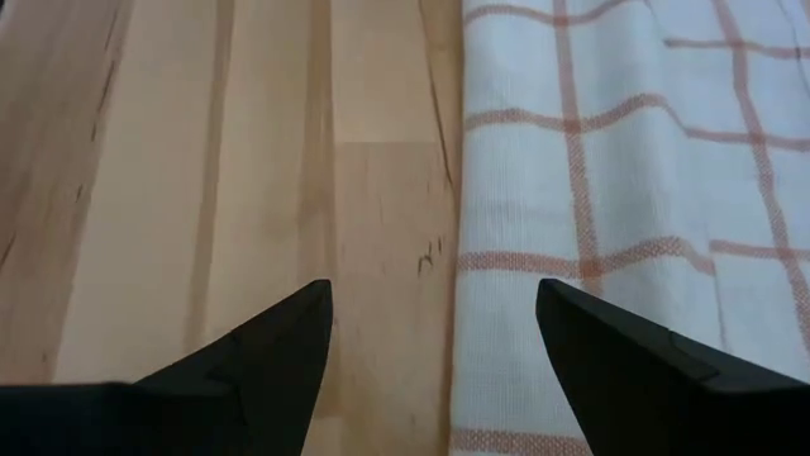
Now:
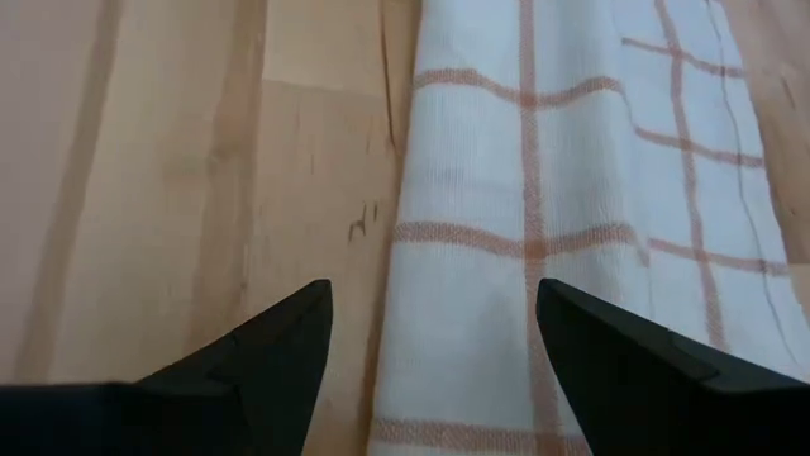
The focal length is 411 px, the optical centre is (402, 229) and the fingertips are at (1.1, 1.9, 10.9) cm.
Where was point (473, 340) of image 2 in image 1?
[535, 357]
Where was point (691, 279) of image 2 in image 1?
[777, 281]
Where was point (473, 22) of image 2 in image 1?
[513, 66]
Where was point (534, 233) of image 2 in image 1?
[588, 252]
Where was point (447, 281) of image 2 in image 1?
[508, 305]
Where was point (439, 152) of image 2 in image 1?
[490, 186]
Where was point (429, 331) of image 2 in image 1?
[495, 352]
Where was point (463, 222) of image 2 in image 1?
[518, 248]
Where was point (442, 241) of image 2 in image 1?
[500, 268]
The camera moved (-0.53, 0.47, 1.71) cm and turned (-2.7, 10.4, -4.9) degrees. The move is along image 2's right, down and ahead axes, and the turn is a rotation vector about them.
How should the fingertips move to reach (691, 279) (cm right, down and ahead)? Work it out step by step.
Match in image 1: (777, 281)
Lens distortion: small
Without the rotation = (777, 281) rotated by (2.7, -10.4, 4.9) degrees = (653, 281)
Parallax in x = 653 - 691 = -38 px
Pixels from centre = 653 - 402 = 251 px
Depth = (focal length · move right - pixels from centre · move ahead) / parallax = (411 · (-0.53) - 251 · 1.71) / (-38) = (-217.83 - 429.21) / (-38) = -647.04 / (-38) = 17.0 cm
Right of the camera = (x - centre x) · depth / focal length = (691 - 402) · 17.0 / 411 = 12.0 cm
Down from the camera = (y - centre y) · depth / focal length = (279 - 229) · 17.0 / 411 = 2.1 cm
From the fingertips = (right, down, depth) - fingertips = (12.0, 2.1, 17.0) - (1.1, 1.9, 10.9) = (10.9, 0.2, 6.1) cm
Would closing now pinch that exact spot? no
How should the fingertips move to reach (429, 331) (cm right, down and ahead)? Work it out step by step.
Match in image 1: (495, 352)
Lens distortion: small
Without the rotation = (495, 352) rotated by (2.7, -10.4, 4.9) degrees = (409, 333)
Parallax in x = 409 - 429 = -20 px
Pixels from centre = 409 - 402 = 7 px
Depth = (focal length · move right - pixels from centre · move ahead) / parallax = (411 · (-0.53) - 7 · 1.71) / (-20) = (-217.83 - 11.97) / (-20) = -229.8 / (-20) = 11.5 cm
Right of the camera = (x - centre x) · depth / focal length = (429 - 402) · 11.5 / 411 = 0.8 cm
Down from the camera = (y - centre y) · depth / focal length = (331 - 229) · 11.5 / 411 = 2.9 cm
From the fingertips = (right, down, depth) - fingertips = (0.8, 2.9, 11.5) - (1.1, 1.9, 10.9) = (-0.3, 1.0, 0.6) cm
Would closing now pinch that exact spot? maybe
